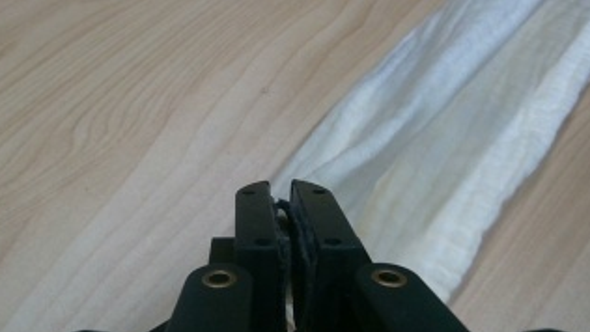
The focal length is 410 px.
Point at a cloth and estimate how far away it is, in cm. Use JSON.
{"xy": [428, 142], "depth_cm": 18.7}
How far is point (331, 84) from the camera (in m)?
0.203
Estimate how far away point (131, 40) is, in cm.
21.7
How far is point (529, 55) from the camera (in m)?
0.212
